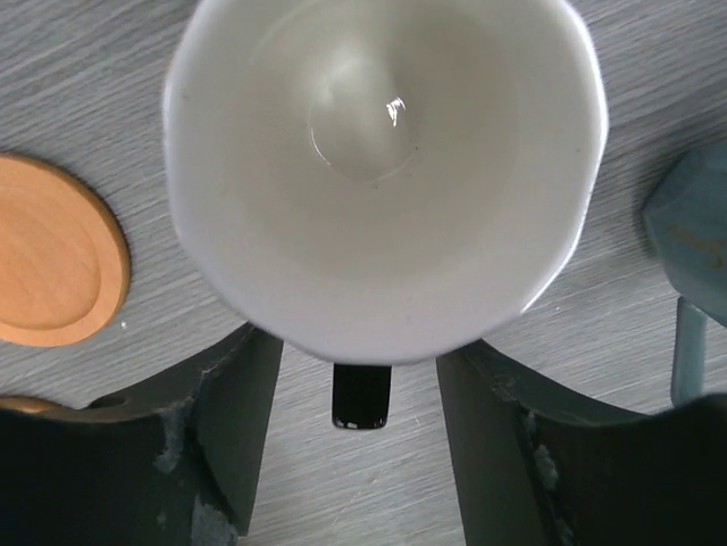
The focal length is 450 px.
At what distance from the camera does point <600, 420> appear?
About 6.4cm.

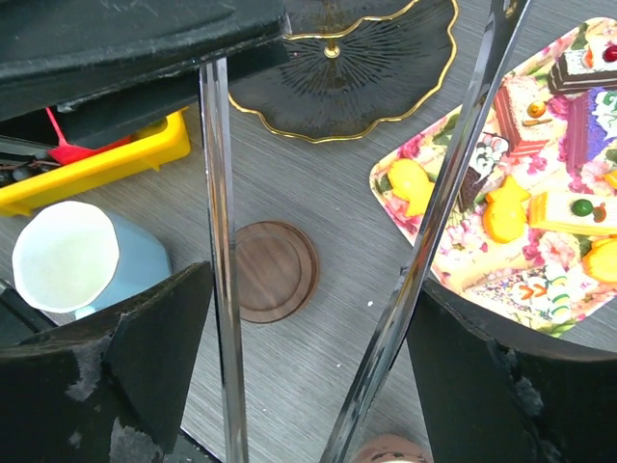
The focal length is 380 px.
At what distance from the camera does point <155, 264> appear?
About 33.0cm.

